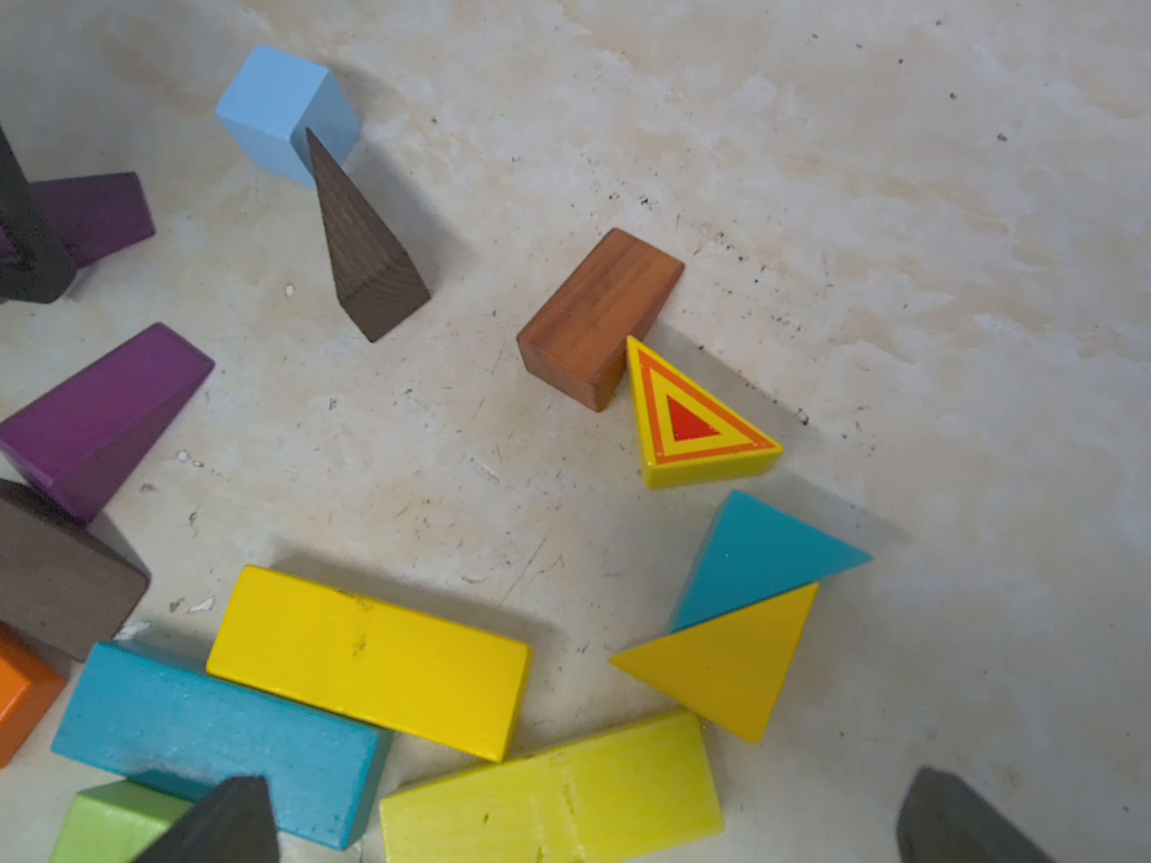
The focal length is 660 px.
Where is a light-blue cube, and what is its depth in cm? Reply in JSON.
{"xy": [287, 98], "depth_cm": 22.3}
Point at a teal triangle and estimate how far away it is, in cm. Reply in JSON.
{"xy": [767, 554], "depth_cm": 17.5}
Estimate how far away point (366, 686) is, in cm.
18.6
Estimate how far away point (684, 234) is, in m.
0.233
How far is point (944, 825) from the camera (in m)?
0.080
